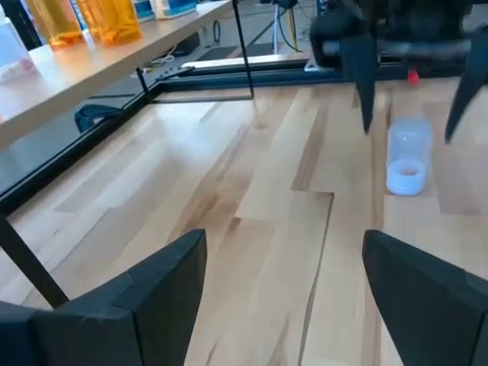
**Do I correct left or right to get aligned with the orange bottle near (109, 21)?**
left

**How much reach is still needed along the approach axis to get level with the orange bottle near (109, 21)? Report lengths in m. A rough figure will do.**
0.26 m

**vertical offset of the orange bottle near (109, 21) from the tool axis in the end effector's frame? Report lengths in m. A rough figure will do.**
0.10 m up

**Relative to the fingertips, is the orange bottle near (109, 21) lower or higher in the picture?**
higher

